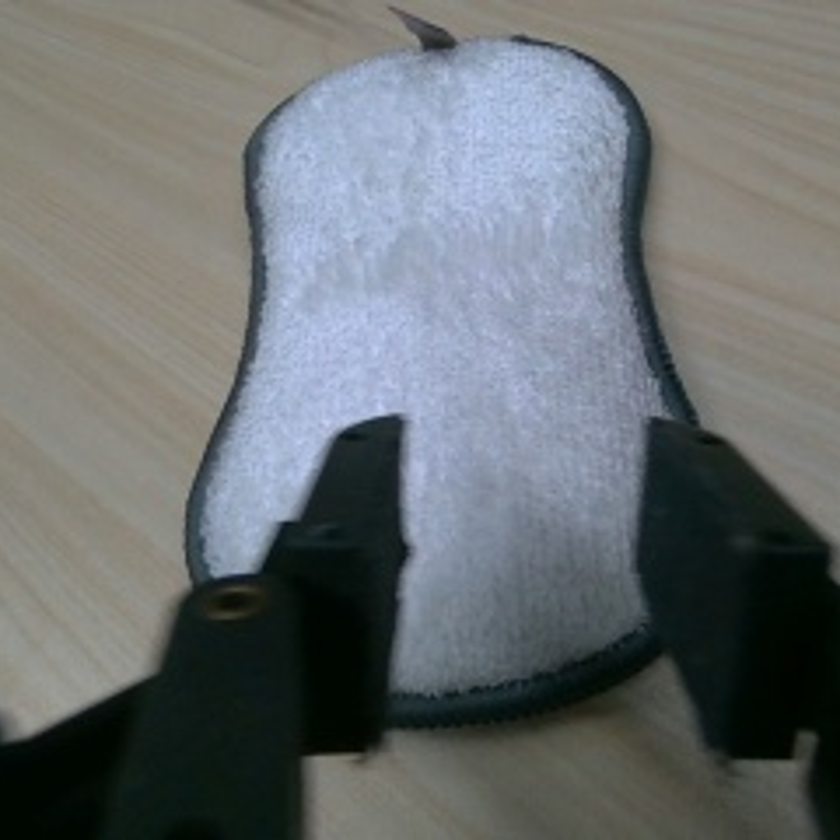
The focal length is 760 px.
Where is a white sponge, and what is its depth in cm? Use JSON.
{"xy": [449, 166], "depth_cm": 18.3}
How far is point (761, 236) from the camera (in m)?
0.171
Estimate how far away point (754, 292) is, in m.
0.164
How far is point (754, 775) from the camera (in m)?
0.121
